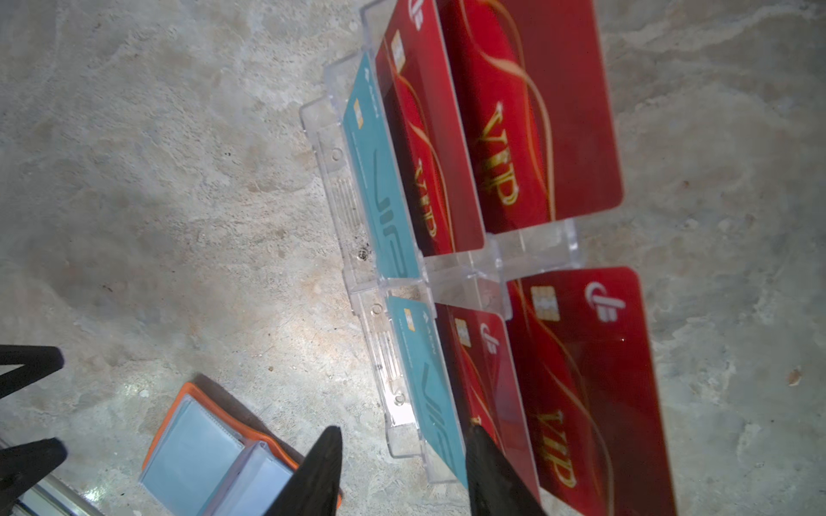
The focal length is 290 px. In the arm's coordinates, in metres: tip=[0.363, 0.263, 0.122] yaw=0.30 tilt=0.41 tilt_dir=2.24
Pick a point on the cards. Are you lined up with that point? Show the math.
Cards: pixel (536, 133)
Going straight down, the gripper lands at: (413, 368)
Error right in the picture ~ 0.041 m
Error up in the picture ~ 0.090 m
Picture right, in the arm's axes = (cos(yaw), sin(yaw)) = (cos(0.30), sin(0.30)) = (0.955, 0.296)
Picture up, in the arm's axes = (-sin(yaw), cos(yaw)) = (-0.296, 0.955)
Move = error right * picture right + error up * picture up = 0.041 * (0.955, 0.296) + 0.090 * (-0.296, 0.955) = (0.013, 0.098) m
New position = tip + move = (0.363, 0.263) + (0.013, 0.098) = (0.376, 0.361) m
Length of the move = sqrt(0.013**2 + 0.098**2) = 0.099 m
Lined up (within 0.02 m)? 0.099 >= 0.02, so no
